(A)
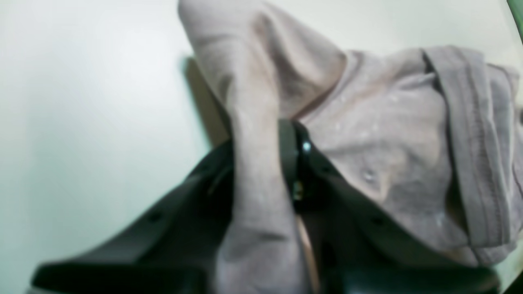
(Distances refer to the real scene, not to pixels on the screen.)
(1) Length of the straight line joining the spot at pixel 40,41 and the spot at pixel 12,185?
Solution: 2.3 inches.
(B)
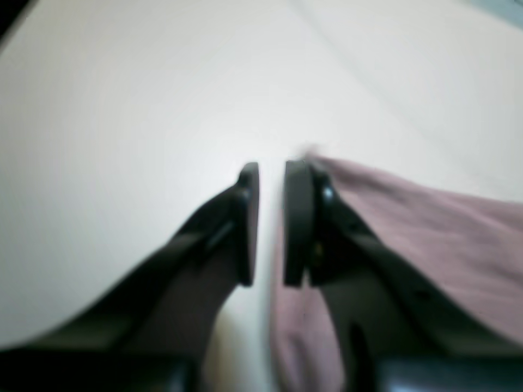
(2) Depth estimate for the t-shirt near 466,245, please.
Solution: 10.1 inches.
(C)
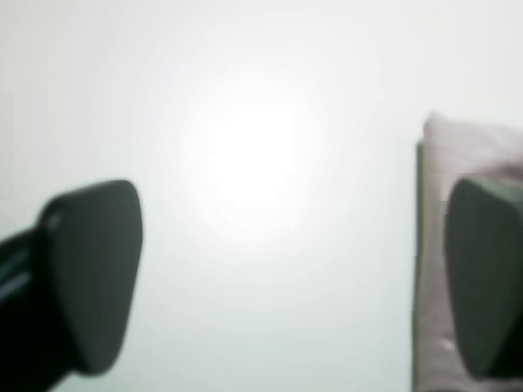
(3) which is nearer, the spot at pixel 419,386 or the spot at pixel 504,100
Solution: The spot at pixel 419,386.
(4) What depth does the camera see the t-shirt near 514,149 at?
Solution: 10.7 inches.
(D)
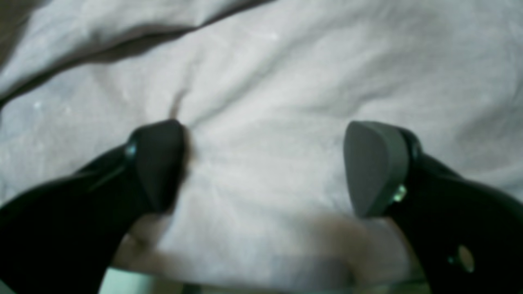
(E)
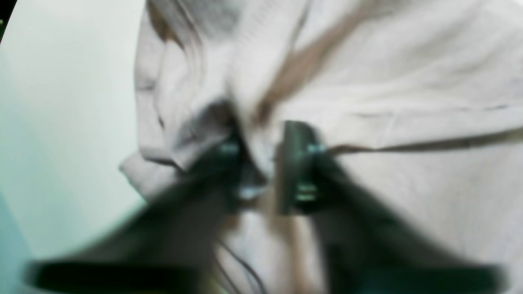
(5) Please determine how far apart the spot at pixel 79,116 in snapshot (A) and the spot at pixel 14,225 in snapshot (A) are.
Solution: 1.8 inches.
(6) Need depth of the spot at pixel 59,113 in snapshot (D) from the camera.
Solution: 3.8 inches.
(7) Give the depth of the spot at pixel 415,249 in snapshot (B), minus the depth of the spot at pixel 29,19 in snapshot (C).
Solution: -1.9 inches.
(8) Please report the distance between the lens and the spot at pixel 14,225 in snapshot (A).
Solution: 3.0 inches.
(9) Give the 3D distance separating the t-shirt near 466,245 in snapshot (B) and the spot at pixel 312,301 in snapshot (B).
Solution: 6.2 inches.
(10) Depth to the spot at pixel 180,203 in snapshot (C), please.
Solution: 9.9 inches.
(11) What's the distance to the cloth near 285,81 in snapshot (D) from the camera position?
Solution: 3.7 inches.
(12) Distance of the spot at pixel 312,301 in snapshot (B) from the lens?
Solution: 8.4 inches.
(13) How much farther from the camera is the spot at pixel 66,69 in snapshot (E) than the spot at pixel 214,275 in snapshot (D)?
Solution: 3.1 inches.
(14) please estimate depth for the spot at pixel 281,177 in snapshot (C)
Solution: 10.3 inches.
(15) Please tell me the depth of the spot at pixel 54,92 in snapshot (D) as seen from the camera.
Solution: 3.9 inches.
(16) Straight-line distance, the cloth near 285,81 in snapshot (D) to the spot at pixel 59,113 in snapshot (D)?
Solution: 4.0 inches.
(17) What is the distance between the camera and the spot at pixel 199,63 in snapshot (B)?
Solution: 11.0 inches.
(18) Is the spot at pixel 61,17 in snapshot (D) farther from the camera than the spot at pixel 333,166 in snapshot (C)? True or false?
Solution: False.
